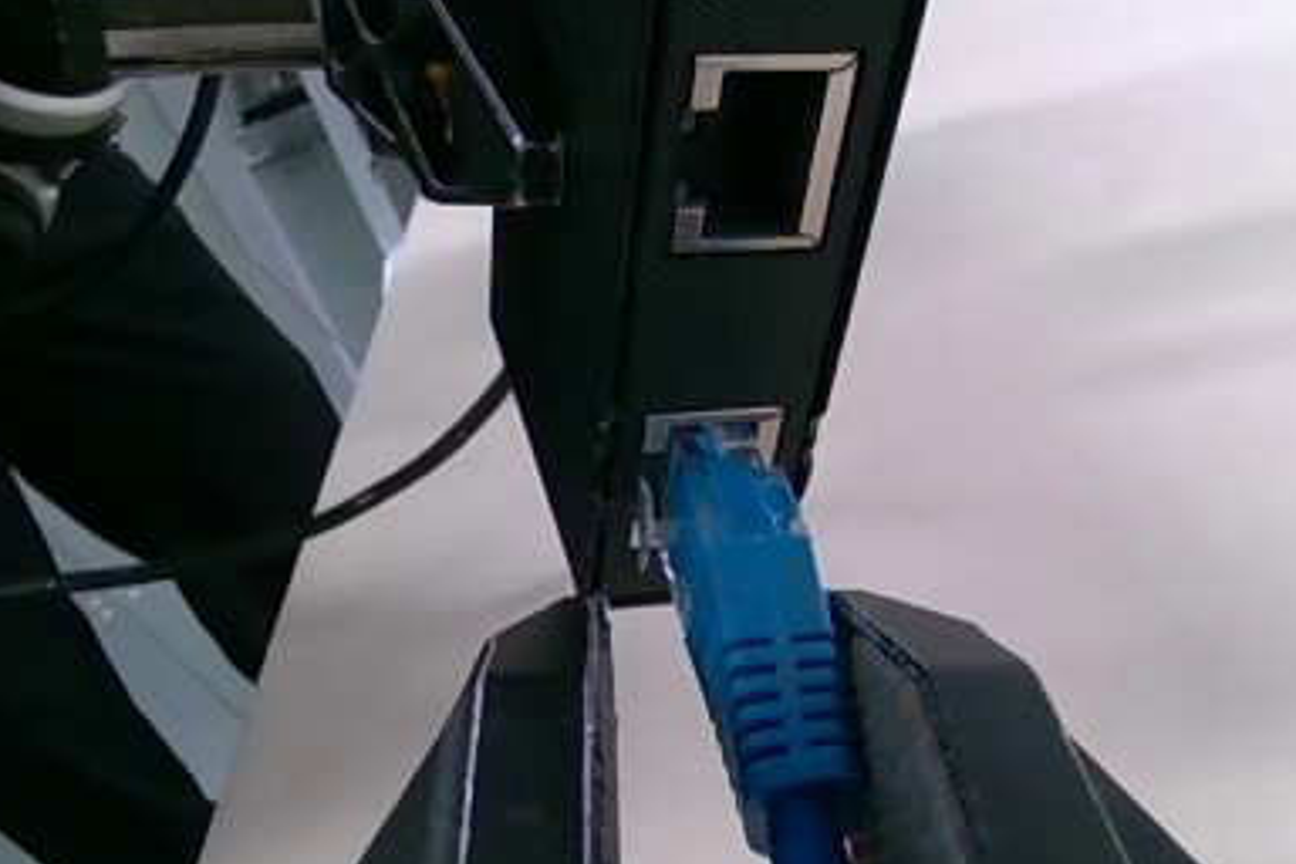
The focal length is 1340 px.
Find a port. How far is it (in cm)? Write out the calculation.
Pixel: (767, 113)
Edges: (757, 250), (772, 55)
Size in the image = √((772 − 757)² + (250 − 55)²) = 196 px
Actual size ≈ 1.3 cm
Depth = focal length × actual size / size in the image = 1340 × 1.3 / 196 = 8.9 cm
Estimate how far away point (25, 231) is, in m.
0.292
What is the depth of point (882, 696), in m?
0.080
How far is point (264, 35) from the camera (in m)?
0.152
